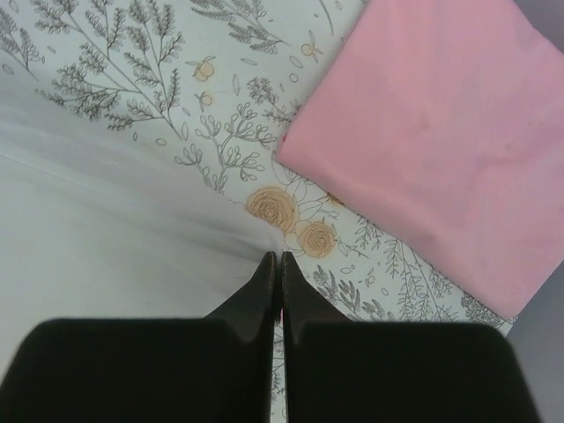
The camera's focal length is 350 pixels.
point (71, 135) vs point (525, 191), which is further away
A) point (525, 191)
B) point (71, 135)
A
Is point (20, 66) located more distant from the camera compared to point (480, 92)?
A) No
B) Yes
A
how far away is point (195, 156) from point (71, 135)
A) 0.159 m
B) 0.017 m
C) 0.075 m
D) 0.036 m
C
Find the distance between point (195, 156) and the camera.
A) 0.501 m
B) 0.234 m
B
